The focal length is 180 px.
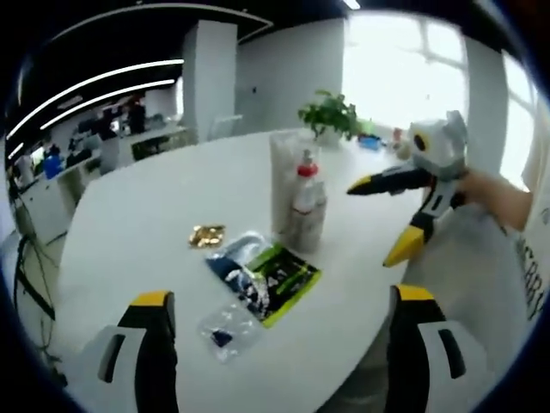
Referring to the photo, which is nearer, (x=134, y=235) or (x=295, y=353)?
(x=295, y=353)

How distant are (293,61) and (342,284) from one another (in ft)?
10.44

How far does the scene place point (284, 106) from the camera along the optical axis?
274.4cm

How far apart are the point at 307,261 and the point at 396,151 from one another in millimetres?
1130

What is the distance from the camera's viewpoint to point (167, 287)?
0.22 m

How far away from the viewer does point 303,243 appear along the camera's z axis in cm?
29.2

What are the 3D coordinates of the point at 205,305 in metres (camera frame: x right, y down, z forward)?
(-0.099, 0.134, 0.206)

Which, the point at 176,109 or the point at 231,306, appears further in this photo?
the point at 176,109

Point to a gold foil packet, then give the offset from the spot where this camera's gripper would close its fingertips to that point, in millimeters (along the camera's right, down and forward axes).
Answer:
[206, 234], offset (-138, 5, 207)

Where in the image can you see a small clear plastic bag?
(224, 328)

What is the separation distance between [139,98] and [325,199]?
16.474 ft

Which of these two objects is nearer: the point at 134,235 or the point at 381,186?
the point at 381,186

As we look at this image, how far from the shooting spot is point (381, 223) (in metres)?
0.38

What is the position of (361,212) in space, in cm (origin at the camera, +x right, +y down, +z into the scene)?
(19.9, 1.7, 41.2)

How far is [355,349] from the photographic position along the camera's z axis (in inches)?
6.08

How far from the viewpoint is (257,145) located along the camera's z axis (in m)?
0.96

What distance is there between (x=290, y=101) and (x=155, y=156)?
2449 millimetres

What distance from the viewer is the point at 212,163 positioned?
0.69m

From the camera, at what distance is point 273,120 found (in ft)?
9.87
